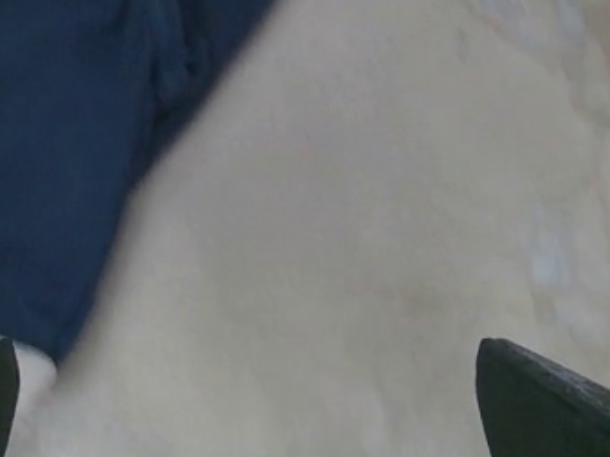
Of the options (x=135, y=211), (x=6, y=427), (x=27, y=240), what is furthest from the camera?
(x=135, y=211)

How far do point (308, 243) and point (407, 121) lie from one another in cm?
4.9

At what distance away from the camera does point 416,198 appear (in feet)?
0.808

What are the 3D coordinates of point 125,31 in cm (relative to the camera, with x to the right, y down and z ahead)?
(-5.2, -5.7, 22.0)

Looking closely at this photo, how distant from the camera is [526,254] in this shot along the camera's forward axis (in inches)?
9.78

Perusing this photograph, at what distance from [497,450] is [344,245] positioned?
0.374 feet

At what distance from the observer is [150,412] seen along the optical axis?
245 millimetres

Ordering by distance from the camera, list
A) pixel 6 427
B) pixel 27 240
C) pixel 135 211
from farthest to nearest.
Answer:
pixel 135 211
pixel 27 240
pixel 6 427

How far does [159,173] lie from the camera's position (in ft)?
0.795

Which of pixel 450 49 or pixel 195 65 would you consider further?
pixel 450 49

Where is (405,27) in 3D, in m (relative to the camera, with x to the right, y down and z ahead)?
(0.031, -0.063, 0.244)

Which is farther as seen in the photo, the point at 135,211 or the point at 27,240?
the point at 135,211

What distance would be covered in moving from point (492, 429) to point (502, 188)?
0.120m

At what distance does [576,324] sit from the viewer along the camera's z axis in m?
0.250

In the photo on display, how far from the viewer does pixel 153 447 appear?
246 mm

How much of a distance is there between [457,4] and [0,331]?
170 mm

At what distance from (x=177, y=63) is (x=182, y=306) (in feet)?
0.248

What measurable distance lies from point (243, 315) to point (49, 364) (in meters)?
0.060

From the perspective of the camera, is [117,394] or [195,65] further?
[117,394]

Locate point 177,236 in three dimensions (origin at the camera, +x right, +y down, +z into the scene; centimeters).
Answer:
(-4.0, 0.2, 24.3)

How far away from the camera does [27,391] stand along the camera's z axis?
0.721 ft

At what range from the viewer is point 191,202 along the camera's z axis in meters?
0.243

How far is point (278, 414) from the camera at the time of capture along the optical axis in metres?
0.247
